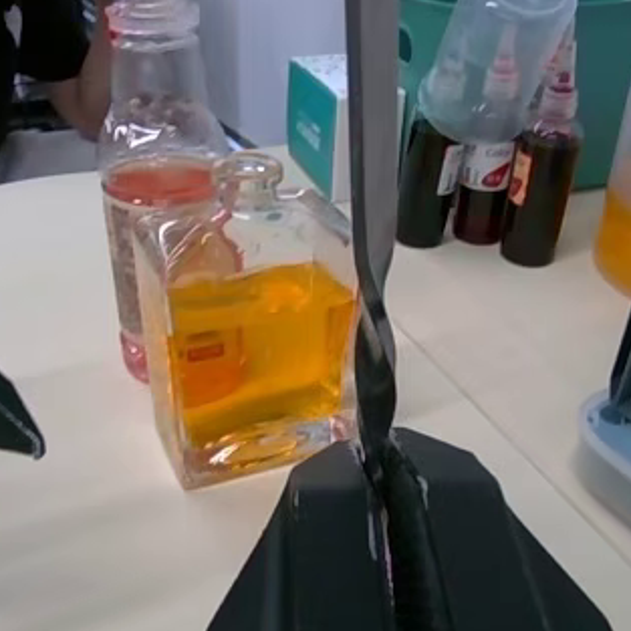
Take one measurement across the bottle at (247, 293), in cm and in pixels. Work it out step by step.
Actual size ≈ 14.0 cm
Edge pixels: (232, 157), (268, 467)
Apparent size = √((268 - 232)² + (467 - 157)²) = 312 px
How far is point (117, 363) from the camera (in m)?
0.44
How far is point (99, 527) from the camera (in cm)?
34.8
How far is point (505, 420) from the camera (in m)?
0.42
